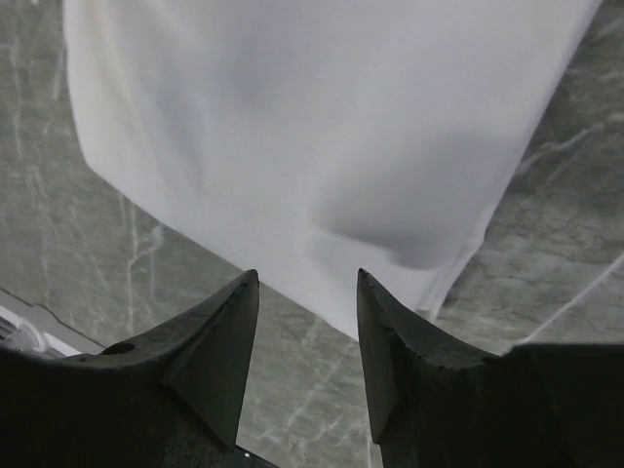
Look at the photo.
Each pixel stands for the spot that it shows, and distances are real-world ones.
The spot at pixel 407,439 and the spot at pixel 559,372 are forty-two millimetres apart.
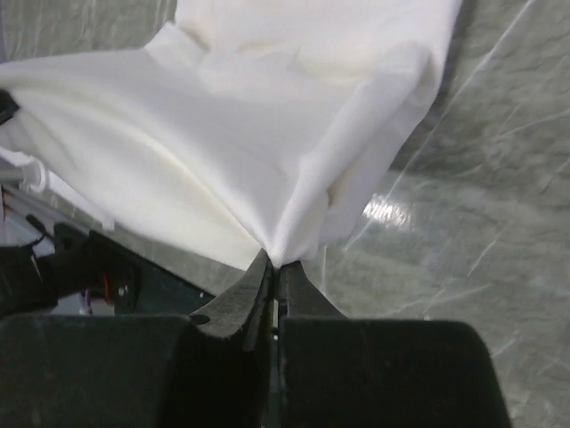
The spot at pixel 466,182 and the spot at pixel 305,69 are one hundred forty millimetres apart.
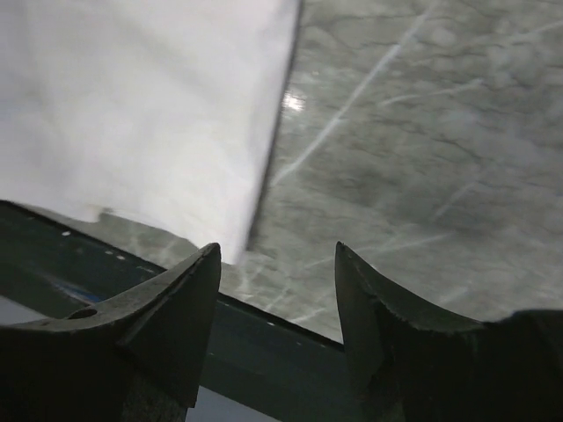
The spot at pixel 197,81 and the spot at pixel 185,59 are thirteen millimetres apart.
